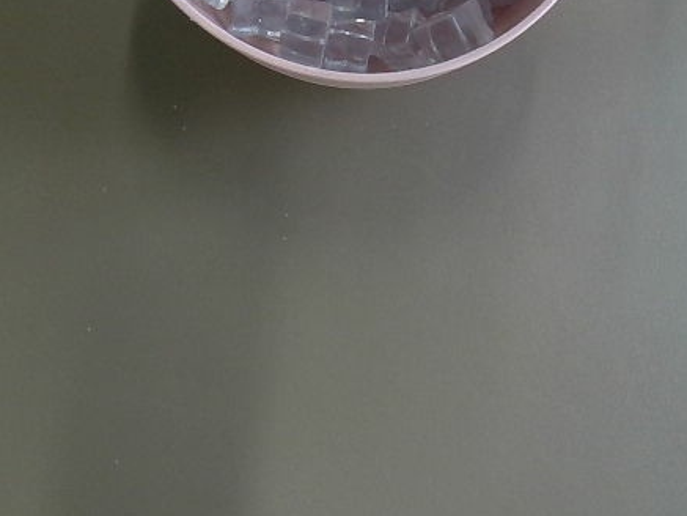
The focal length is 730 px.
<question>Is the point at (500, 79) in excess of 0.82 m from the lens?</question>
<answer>No.</answer>
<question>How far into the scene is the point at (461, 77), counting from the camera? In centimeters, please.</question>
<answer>Looks like 36.8 cm.</answer>
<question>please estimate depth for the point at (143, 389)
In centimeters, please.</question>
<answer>It's about 36.0 cm away.</answer>
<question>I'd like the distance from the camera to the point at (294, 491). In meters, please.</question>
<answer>Depth: 0.359 m.</answer>
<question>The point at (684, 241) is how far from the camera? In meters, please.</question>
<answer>Its depth is about 0.366 m.</answer>
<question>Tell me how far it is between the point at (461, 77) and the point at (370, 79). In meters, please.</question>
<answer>Just about 0.111 m.</answer>
